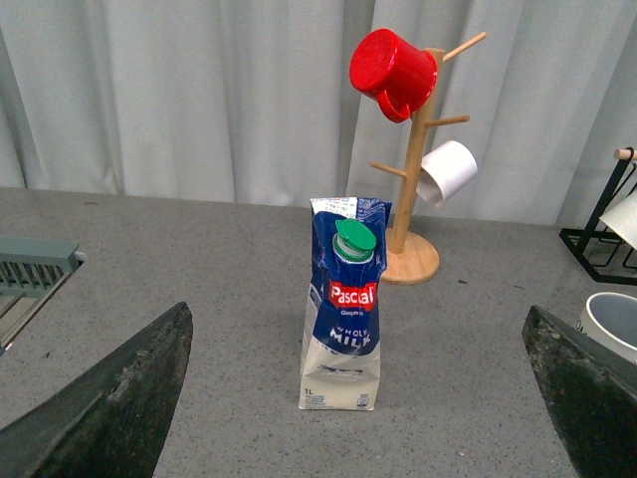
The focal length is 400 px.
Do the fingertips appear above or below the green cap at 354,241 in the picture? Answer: below
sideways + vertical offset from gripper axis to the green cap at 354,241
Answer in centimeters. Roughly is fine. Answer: right: 2 centimeters; down: 7 centimeters
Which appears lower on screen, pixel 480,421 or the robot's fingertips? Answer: pixel 480,421
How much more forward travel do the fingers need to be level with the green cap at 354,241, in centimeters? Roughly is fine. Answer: 17 centimeters
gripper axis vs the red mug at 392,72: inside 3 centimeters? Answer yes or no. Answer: no
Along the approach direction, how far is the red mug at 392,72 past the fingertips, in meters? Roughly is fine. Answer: 0.35 meters
